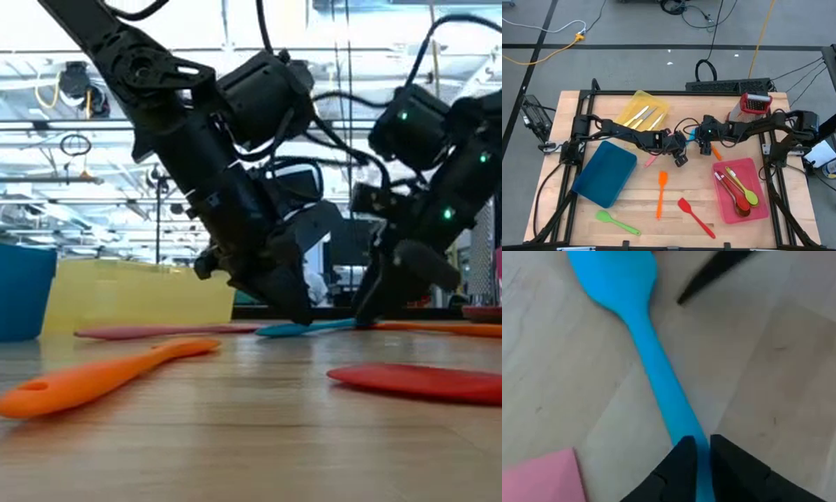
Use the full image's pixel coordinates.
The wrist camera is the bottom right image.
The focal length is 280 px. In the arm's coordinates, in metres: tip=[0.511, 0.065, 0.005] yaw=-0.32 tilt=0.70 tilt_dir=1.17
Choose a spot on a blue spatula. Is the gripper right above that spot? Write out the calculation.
Blue spatula: pixel (645, 341)
Going straight down, the gripper lands at: (698, 446)
Error right in the picture: about -0.023 m
Error up in the picture: about 0.044 m
Picture right, in the arm's axes = (cos(yaw), sin(yaw)) = (cos(-0.32), sin(-0.32)) = (0.949, -0.315)
Picture up, in the arm's axes = (-sin(yaw), cos(yaw)) = (0.315, 0.949)
Move = error right * picture right + error up * picture up = -0.023 * (0.949, -0.315) + 0.044 * (0.315, 0.949) = (-0.008, 0.049) m
Target = tip + move = (0.511, 0.065) + (-0.008, 0.049) = (0.503, 0.114) m
Distance to move = sqrt((-0.008)^2 + 0.049^2) = 0.050 m
Lined up (within 0.02 m)? 0.050 >= 0.02, so no
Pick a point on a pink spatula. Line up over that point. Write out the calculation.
Pink spatula: pixel (540, 484)
Going straight down, the gripper lands at: (698, 446)
Error right in the picture: about -0.060 m
Error up in the picture: about -0.015 m
Picture right, in the arm's axes = (cos(yaw), sin(yaw)) = (cos(-0.32), sin(-0.32)) = (0.949, -0.315)
Picture up, in the arm's axes = (-sin(yaw), cos(yaw)) = (0.315, 0.949)
Move = error right * picture right + error up * picture up = -0.060 * (0.949, -0.315) + (-0.015) * (0.315, 0.949) = (-0.062, 0.005) m
Target = tip + move = (0.511, 0.065) + (-0.062, 0.005) = (0.449, 0.070) m
Distance to move = sqrt((-0.062)^2 + 0.005^2) = 0.062 m
Lined up before moving (within 0.02 m)? 0.062 >= 0.02, so no
